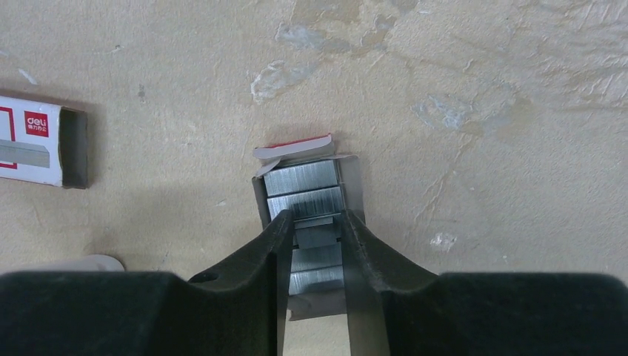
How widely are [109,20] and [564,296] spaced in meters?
0.183

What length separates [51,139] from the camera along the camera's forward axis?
0.454 feet

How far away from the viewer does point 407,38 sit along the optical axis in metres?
0.141

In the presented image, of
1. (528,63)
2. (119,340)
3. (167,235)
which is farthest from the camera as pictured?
(167,235)

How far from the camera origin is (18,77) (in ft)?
0.486

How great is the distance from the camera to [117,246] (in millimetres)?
166

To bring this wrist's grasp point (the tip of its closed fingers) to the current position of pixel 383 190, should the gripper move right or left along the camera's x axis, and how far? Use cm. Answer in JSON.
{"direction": "right", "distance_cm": 3.2}

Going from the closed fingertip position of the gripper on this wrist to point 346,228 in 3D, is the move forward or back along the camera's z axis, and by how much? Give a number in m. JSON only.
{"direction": "back", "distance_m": 0.031}

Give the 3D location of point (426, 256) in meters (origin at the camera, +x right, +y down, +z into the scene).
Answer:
(0.054, 0.037, 0.164)

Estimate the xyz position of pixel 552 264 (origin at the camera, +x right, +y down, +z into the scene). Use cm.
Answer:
(11.9, 4.2, 16.4)

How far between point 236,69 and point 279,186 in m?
0.057

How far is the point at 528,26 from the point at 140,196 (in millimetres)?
197

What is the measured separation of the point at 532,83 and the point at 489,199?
0.184ft

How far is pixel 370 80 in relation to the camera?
14.6cm

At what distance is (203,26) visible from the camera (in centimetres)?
14.2

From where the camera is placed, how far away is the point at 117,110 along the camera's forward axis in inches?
5.94

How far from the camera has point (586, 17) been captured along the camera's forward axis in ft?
0.452

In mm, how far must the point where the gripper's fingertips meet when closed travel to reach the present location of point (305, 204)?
8

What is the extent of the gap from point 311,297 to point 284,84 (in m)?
0.104

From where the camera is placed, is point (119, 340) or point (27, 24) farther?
point (27, 24)

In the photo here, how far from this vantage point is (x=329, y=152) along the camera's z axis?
0.496ft

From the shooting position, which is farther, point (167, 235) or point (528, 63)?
point (167, 235)

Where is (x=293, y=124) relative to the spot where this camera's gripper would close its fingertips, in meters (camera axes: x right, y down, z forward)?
(-0.011, -0.043, 0.001)

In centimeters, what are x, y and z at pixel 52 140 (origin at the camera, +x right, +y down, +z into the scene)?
(-11.7, -1.9, 13.9)

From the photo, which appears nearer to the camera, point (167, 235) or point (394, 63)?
point (394, 63)

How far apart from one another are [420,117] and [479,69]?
3.3 cm

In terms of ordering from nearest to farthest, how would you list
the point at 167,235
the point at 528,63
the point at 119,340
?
the point at 119,340 < the point at 528,63 < the point at 167,235
